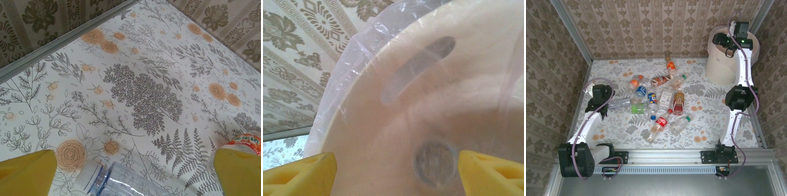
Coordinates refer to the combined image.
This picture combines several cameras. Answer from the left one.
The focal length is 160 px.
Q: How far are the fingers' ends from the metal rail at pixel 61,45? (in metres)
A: 0.277m.
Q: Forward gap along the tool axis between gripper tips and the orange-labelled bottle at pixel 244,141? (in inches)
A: 4.8in.
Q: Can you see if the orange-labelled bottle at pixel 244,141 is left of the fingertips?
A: Nope.
